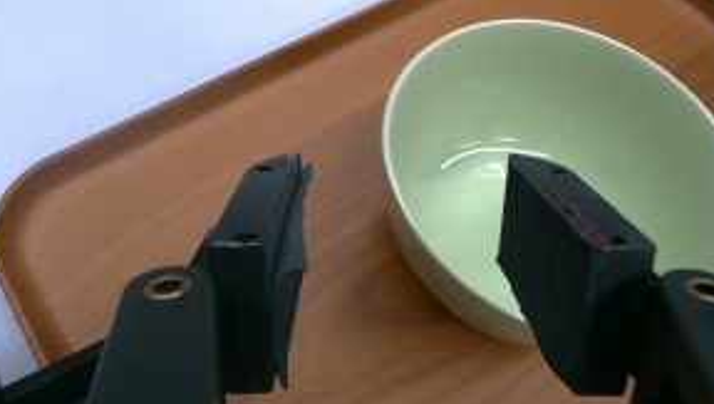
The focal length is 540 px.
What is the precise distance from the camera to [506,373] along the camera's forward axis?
203mm

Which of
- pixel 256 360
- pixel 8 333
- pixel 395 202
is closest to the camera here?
pixel 256 360

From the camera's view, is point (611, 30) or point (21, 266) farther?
point (611, 30)

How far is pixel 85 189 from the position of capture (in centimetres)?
21.4

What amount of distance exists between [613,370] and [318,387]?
0.427ft

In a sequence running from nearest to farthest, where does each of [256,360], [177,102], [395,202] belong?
[256,360] → [395,202] → [177,102]

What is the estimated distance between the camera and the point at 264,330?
0.257 feet

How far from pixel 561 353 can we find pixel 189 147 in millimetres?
185

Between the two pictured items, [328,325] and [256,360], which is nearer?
[256,360]

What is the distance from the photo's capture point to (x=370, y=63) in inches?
10.40

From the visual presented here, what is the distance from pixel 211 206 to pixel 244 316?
0.147 meters

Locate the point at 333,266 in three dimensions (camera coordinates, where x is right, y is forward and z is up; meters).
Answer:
(-0.009, 0.213, -0.025)

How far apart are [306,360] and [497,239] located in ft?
0.299

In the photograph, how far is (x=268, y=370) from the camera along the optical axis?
0.081 metres

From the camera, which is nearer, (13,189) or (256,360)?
(256,360)

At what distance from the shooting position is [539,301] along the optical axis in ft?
0.297

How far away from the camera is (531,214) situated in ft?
0.304

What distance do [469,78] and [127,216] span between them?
0.476 ft

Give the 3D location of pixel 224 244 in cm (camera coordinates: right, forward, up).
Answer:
(-1.9, 7.5, -0.6)

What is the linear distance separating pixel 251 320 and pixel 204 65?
20.2 centimetres

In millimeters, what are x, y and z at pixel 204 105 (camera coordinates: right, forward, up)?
(-68, 237, 43)

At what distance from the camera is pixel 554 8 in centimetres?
30.0

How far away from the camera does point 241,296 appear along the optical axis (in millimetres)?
77
